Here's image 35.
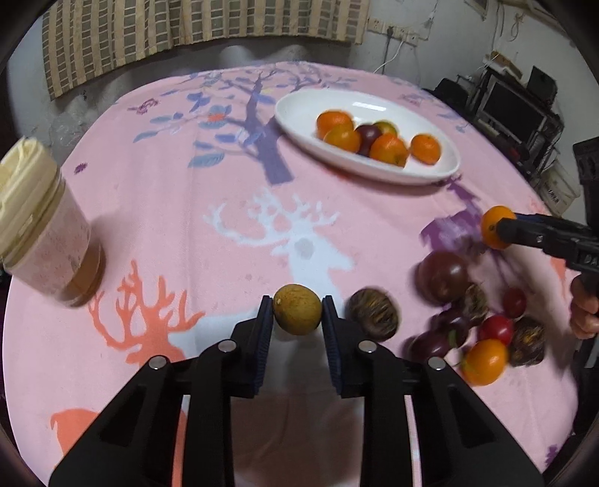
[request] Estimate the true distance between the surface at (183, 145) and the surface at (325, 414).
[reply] 29.8 cm
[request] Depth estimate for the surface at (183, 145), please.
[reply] 23.6 cm
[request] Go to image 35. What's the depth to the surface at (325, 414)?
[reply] 10.5 cm
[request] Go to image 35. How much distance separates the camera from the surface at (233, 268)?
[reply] 15.4 cm
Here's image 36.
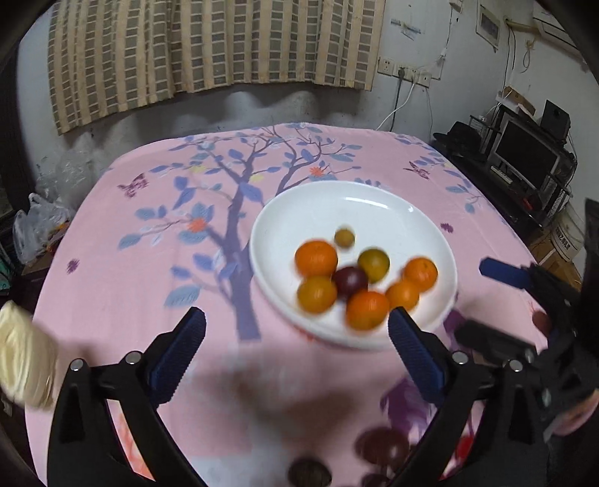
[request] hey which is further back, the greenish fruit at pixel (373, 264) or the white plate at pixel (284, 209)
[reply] The white plate
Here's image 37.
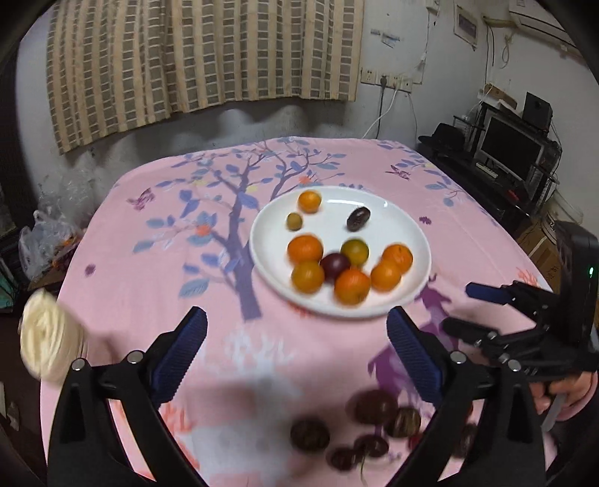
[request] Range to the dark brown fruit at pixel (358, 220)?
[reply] 33.7 cm
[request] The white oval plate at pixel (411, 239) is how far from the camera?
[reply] 32.6 cm
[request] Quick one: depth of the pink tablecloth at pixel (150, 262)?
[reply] 29.3 cm
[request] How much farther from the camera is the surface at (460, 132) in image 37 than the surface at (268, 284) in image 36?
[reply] 69.3 cm
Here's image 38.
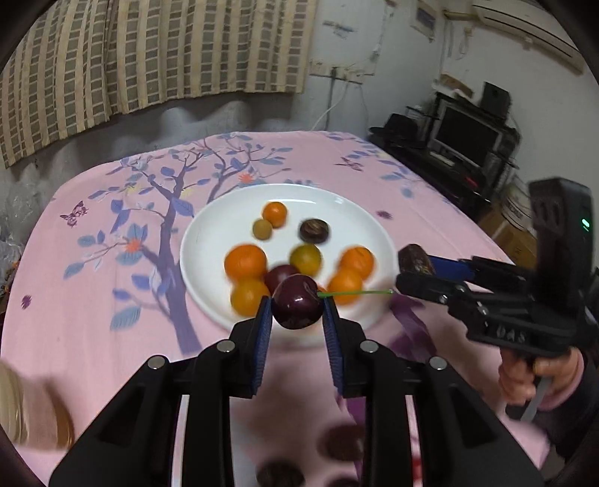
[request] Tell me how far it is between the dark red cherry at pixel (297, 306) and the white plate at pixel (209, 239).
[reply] 19.3 cm
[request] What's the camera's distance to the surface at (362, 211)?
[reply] 32.4 cm
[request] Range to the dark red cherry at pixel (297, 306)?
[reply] 11.8 cm
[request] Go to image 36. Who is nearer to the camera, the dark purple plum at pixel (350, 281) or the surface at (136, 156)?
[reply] The dark purple plum at pixel (350, 281)
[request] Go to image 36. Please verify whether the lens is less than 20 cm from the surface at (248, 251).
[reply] No
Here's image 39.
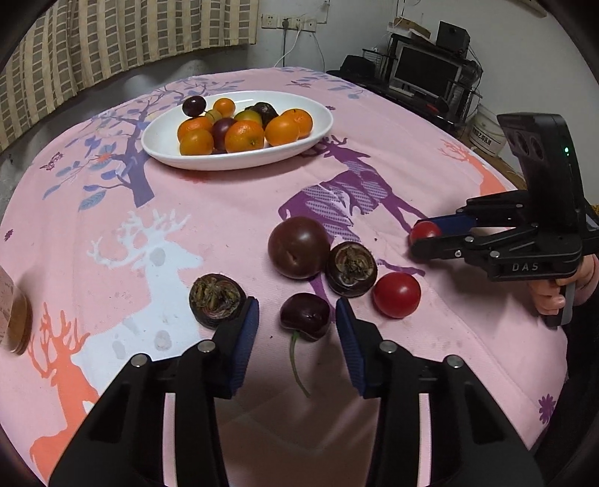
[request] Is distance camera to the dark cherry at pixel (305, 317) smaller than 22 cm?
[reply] Yes
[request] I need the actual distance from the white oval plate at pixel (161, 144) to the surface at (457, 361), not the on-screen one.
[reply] 34.2 cm
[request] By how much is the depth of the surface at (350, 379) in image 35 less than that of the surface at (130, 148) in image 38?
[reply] 65.2 cm
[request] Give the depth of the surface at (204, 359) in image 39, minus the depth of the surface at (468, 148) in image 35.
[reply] -25.7 cm
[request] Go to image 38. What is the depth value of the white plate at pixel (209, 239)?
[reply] 27.2 cm
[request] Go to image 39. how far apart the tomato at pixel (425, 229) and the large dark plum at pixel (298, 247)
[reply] 11.1 cm
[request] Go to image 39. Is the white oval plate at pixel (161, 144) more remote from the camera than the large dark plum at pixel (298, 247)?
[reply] Yes
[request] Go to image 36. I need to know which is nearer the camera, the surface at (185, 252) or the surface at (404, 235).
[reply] The surface at (185, 252)
